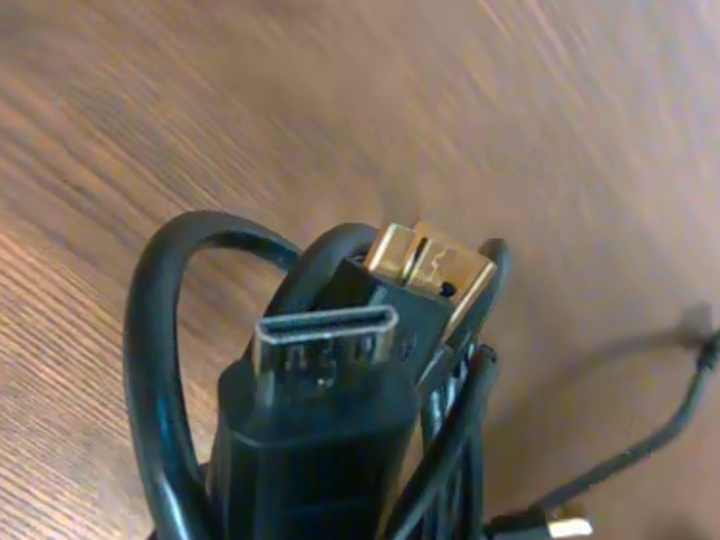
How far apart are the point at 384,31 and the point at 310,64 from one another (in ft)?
0.113

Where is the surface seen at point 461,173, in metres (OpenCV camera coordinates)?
(0.038, -0.037, 0.245)

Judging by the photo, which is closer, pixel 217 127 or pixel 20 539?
pixel 20 539

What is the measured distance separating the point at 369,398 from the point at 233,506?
0.063 ft

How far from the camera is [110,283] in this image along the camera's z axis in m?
0.172

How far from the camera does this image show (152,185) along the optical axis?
7.04 inches

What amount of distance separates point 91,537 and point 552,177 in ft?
0.721

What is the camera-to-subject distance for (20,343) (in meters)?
0.159

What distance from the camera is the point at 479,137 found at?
0.249 m

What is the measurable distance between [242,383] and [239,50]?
5.92 inches

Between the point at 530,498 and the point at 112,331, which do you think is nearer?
the point at 112,331

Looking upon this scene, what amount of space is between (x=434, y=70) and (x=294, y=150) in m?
0.068

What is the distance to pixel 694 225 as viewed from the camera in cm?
32.9

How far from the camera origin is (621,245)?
299 mm

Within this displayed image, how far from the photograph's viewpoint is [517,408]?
264 millimetres

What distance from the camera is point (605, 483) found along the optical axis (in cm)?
29.6

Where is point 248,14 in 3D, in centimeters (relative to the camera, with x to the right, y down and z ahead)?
(-3.6, -8.1, 19.5)

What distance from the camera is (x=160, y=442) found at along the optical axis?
6.8 centimetres

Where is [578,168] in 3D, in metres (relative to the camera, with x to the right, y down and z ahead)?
(0.093, -0.044, 0.282)

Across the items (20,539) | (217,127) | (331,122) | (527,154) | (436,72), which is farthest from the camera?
(527,154)

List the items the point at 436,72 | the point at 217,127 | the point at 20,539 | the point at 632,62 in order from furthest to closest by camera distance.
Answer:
1. the point at 632,62
2. the point at 436,72
3. the point at 217,127
4. the point at 20,539

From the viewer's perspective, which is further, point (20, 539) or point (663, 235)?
point (663, 235)

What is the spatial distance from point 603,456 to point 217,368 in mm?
193
